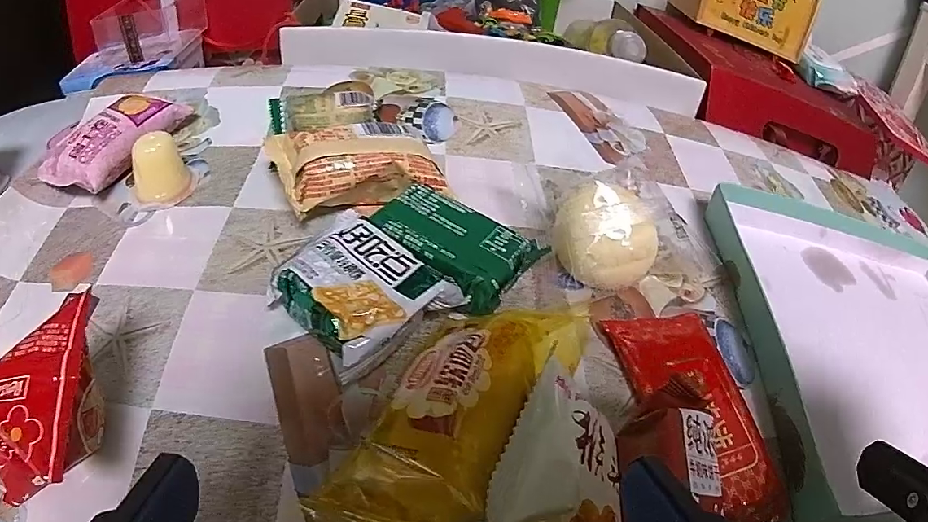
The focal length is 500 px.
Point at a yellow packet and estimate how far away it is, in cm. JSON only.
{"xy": [361, 161], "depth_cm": 24.5}
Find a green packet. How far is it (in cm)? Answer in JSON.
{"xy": [465, 246], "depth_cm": 22.5}
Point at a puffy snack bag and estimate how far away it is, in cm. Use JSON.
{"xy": [415, 485], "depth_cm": 13.2}
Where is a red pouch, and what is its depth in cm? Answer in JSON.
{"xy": [654, 348], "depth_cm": 21.3}
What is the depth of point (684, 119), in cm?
37.5
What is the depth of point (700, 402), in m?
0.160
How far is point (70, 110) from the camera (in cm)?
36.2
